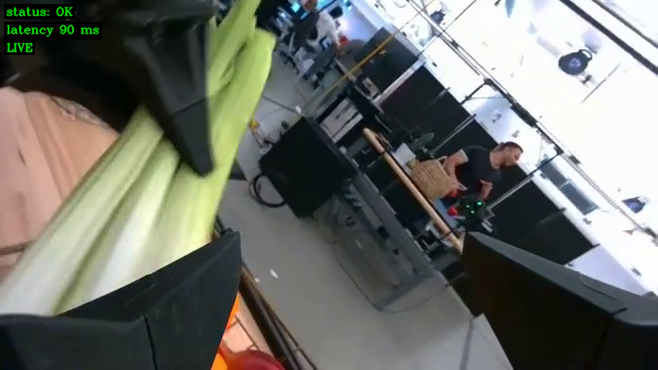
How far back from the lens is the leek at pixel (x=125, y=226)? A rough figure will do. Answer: approx. 133 millimetres
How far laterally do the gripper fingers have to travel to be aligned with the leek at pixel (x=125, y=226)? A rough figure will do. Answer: 92 millimetres to the left
